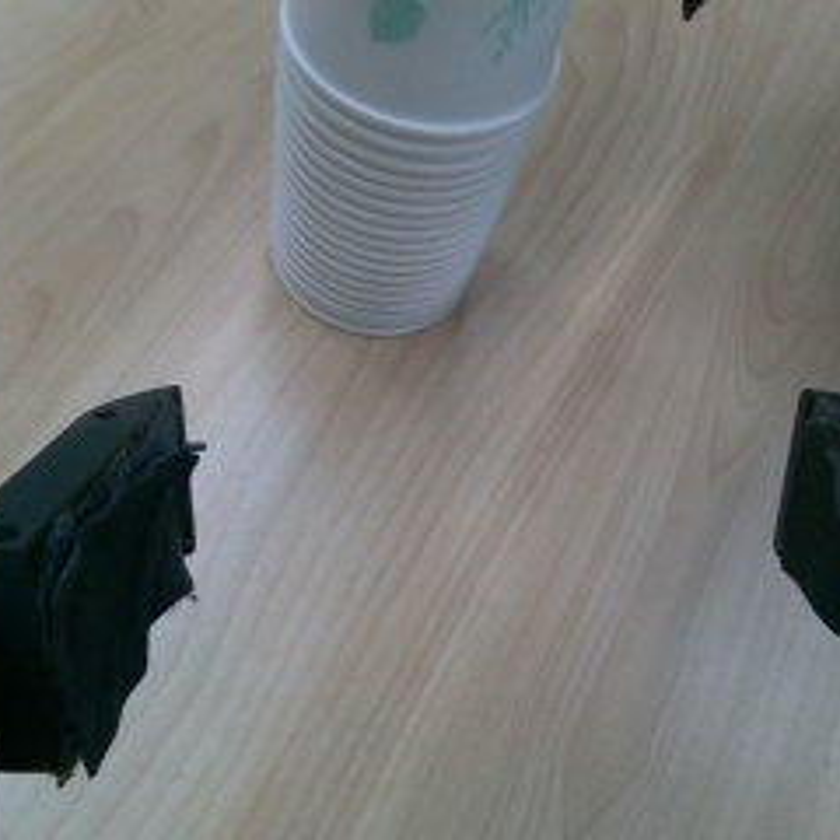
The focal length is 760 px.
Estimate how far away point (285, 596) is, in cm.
21.9
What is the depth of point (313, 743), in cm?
20.4
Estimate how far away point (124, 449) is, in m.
0.082
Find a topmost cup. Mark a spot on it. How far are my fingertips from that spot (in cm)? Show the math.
Where the fingertips would meet: pixel (478, 463), depth ~ 11.2 cm
Topmost cup: pixel (442, 64), depth ~ 16.2 cm
Forward = object depth - fingertip depth = 16.2 - 11.2 = 5.0 cm
Right of the fingertips ~ -0.3 cm
Down from the fingertips ~ -8.2 cm
Total distance = sqrt(forward**2 + right**2 + down**2) = sqrt(5.0**2 + (-0.3)**2 + (-8.2)**2) = 9.6 cm
